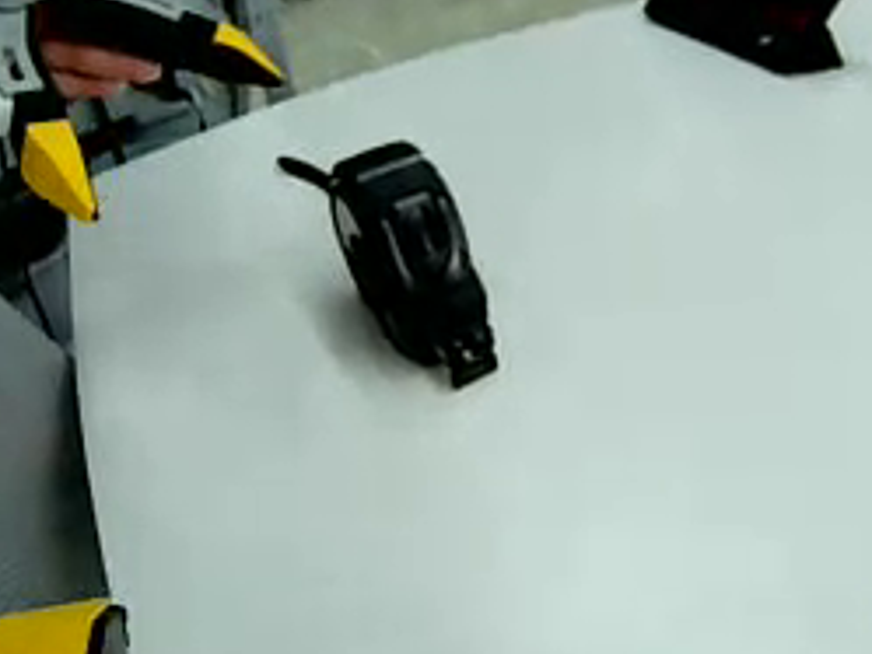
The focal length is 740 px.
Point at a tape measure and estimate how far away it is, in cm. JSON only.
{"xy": [414, 246], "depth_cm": 31.2}
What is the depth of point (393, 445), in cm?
28.5
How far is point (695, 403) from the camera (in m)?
0.289
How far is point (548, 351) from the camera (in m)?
0.323
